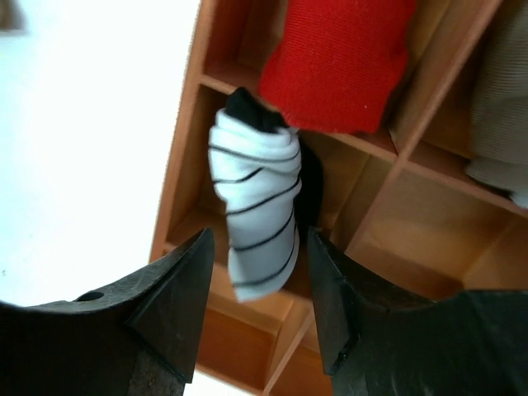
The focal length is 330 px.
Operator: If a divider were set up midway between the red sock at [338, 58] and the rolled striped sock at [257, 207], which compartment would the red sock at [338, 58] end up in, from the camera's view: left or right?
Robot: right
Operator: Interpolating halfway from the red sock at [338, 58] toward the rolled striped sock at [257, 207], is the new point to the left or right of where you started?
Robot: left
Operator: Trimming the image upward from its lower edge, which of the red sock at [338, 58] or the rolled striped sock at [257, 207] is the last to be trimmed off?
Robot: the red sock
